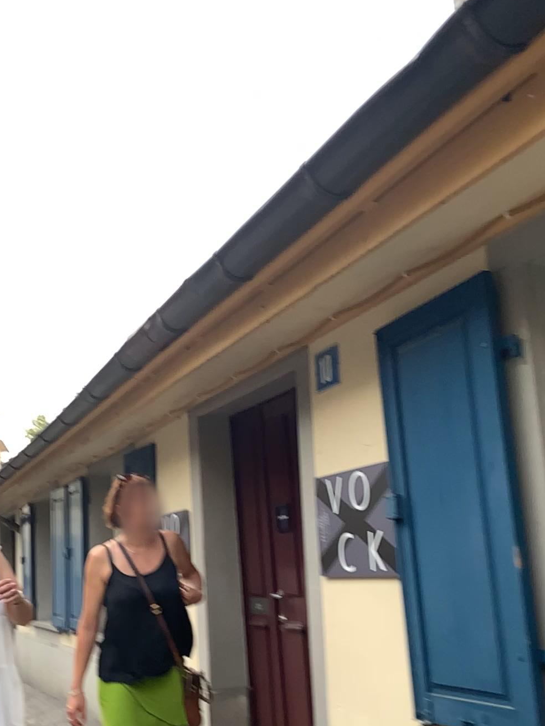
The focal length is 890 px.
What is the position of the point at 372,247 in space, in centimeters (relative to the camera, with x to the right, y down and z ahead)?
(28, -33, 255)

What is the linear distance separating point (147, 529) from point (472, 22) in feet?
8.17

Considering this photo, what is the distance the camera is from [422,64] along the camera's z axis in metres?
1.98

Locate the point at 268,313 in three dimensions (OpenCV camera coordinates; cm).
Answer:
(-2, -18, 320)

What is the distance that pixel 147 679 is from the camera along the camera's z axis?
3.48 m

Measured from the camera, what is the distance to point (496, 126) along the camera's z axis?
203 cm

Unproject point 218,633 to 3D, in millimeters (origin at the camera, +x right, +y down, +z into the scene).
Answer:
(-290, 1454, 4708)

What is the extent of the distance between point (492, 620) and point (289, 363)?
1746 millimetres

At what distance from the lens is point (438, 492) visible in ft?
8.65

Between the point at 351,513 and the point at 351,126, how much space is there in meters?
1.49

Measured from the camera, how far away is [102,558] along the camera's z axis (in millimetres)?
3677

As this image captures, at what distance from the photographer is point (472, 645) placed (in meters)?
2.43

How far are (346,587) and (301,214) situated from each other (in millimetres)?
1376

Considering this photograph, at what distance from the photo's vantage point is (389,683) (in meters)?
2.92

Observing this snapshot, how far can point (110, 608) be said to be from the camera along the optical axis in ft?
11.7

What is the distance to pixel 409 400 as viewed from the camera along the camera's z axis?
283cm

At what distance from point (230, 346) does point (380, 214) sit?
1392mm
